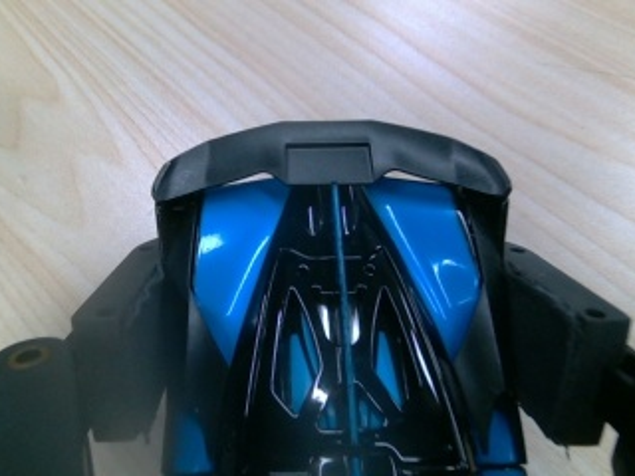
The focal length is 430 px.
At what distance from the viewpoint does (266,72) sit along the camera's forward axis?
156 mm

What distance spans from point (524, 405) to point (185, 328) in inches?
2.37

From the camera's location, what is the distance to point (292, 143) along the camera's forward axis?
78 millimetres

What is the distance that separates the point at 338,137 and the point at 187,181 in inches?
1.12

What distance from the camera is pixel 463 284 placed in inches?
2.96

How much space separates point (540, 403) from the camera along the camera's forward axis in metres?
0.073

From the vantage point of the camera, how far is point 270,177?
0.260 ft

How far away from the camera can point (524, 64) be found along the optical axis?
0.162 metres

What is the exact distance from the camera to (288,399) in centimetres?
7.0

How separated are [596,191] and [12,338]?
0.564 feet

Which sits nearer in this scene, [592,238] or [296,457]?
[296,457]

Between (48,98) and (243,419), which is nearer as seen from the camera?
(243,419)

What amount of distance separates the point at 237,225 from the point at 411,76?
110 mm

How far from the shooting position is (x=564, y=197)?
13.5cm

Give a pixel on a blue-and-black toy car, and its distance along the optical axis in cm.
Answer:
(334,298), 7.4 cm

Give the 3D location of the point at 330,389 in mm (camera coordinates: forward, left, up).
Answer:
(70, -2, -25)

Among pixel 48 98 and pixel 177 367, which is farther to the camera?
pixel 48 98

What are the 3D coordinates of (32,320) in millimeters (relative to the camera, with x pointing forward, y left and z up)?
(110, 76, -22)
